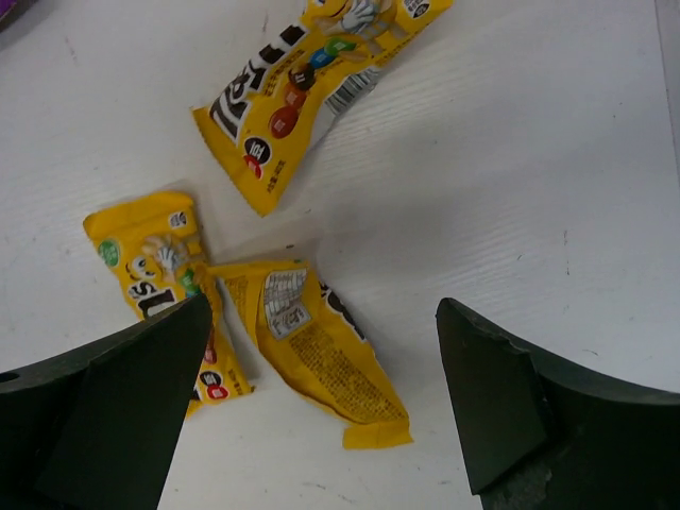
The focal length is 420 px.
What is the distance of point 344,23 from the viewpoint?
0.15 m

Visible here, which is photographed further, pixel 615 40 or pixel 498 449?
pixel 615 40

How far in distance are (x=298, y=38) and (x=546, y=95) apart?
0.12m

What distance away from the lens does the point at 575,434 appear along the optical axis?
64mm

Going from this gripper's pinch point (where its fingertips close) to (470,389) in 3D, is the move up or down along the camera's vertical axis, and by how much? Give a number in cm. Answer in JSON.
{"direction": "down", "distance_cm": 1.9}

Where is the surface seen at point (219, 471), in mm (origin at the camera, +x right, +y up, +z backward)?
(-82, -143, -281)

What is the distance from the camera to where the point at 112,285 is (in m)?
0.25

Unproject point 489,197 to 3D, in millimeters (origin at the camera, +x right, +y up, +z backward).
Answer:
(74, 32, -207)

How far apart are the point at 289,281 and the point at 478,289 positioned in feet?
0.33

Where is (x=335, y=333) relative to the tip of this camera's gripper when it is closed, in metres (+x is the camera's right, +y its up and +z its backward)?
(0.004, -0.021, -0.070)

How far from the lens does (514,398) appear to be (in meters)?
0.09

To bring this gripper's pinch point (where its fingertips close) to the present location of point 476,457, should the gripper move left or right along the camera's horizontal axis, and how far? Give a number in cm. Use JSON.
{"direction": "right", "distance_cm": 4.3}

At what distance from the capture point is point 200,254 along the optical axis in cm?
22.7

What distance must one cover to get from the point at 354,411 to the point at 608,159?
0.17 m

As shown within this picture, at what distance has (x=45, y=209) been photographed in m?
0.24

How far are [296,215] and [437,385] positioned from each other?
0.412ft

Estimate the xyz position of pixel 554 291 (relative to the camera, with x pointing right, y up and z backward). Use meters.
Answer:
(0.111, -0.016, -0.215)

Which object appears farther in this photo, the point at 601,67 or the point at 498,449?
the point at 601,67

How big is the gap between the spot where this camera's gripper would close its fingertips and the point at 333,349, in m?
0.07

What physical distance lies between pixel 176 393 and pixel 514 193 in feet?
0.57

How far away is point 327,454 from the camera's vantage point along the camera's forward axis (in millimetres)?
264

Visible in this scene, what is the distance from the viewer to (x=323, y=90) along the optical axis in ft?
0.60

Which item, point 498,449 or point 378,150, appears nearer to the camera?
point 498,449

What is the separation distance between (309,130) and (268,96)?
0.02 m

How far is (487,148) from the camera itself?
20.0 cm
